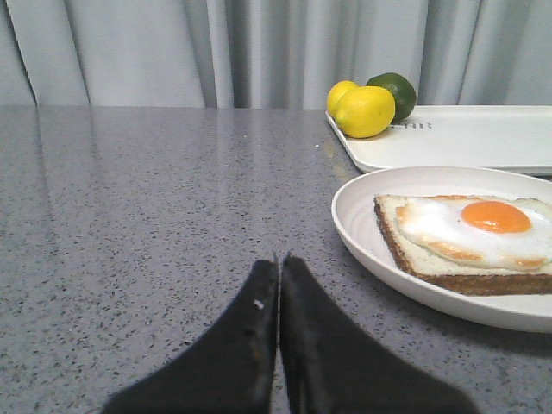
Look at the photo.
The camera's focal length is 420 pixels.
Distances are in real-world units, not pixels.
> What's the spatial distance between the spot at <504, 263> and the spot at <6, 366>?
~10.2 inches.
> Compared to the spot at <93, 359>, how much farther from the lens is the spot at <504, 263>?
~1.5 inches.
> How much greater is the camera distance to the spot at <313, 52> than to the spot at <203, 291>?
~16.5 inches.
